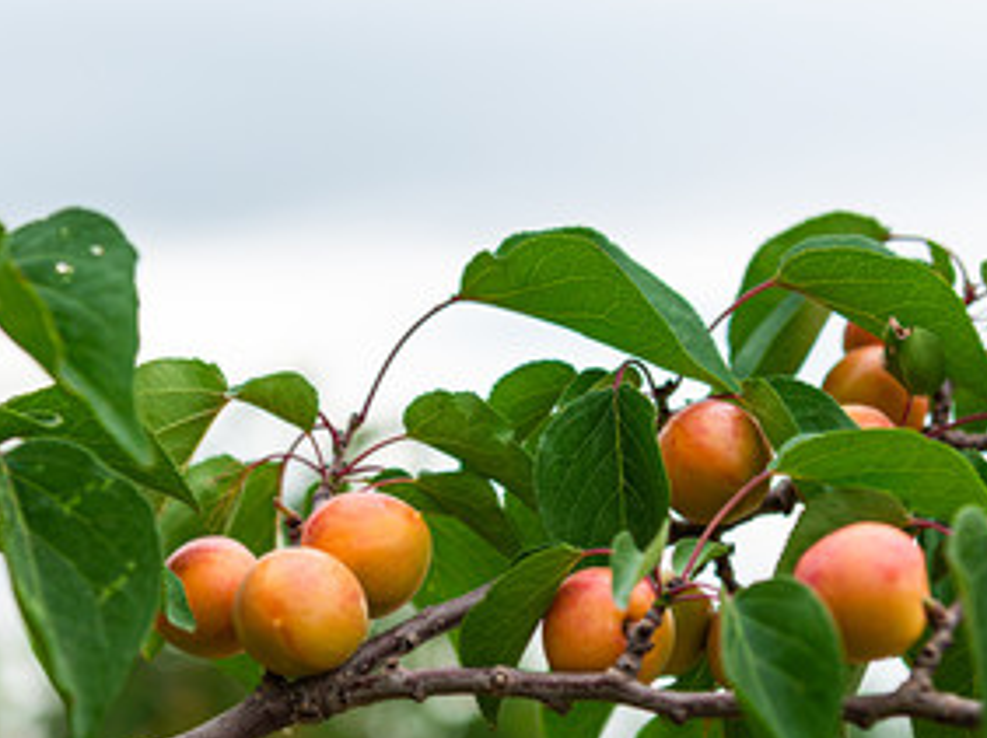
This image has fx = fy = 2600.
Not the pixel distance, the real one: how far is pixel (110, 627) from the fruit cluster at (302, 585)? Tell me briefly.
~80 mm
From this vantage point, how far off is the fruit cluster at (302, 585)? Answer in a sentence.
Its depth is about 707 mm.
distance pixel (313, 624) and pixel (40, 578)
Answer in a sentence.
I'd say 87 mm.
